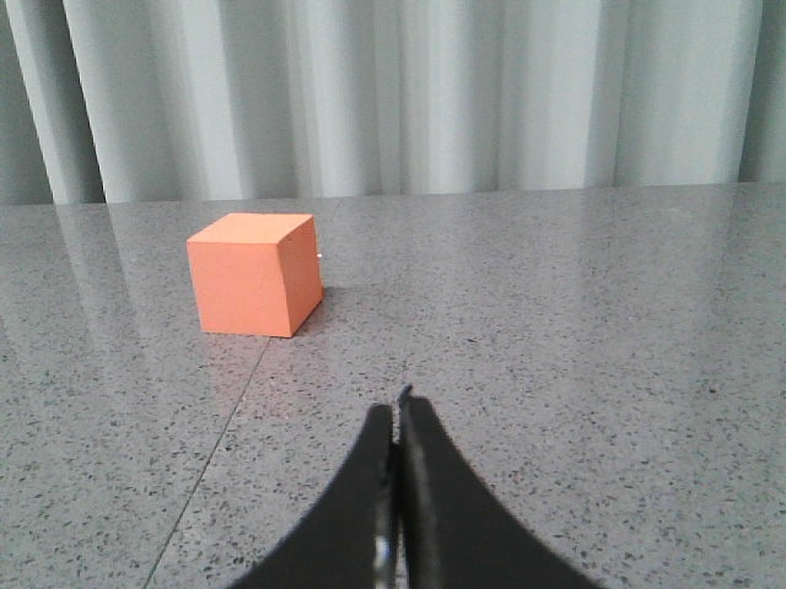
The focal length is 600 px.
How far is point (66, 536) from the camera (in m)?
0.231
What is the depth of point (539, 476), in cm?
24.9
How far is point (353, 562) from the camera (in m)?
0.066
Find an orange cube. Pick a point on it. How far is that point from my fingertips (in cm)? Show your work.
Where the fingertips would meet: at (404, 446), depth ≈ 11.7 cm
Orange cube: at (254, 264), depth ≈ 36.2 cm
Forward = object depth − fingertip depth = 36.2 − 11.7 = 24.5 cm
Right of the fingertips ≈ -8.3 cm
Down from the fingertips ≈ -4.1 cm
Total distance = √(forward² + right² + down²) = √(24.5² + (-8.3)² + (-4.1)²) = 26.2 cm
